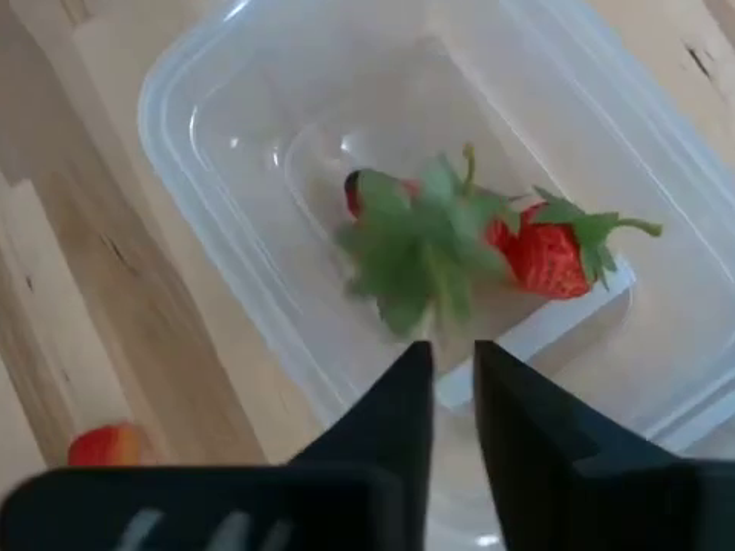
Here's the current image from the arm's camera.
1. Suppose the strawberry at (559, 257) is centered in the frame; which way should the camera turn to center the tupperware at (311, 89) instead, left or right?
Left
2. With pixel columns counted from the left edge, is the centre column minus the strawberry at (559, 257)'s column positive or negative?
Negative
